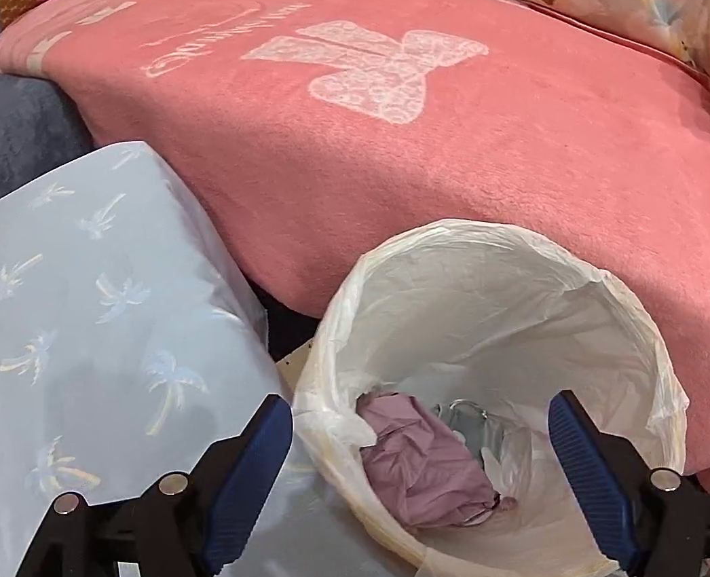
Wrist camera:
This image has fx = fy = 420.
camera-to-bin at (480, 277) distance	31.9 centimeters
which farther the point at (694, 40) vs the point at (542, 313)	The point at (694, 40)
the point at (527, 519)-the point at (652, 45) closer to camera	The point at (527, 519)
the purple cloth at (423, 470) distance from viewpoint	33.8 centimeters
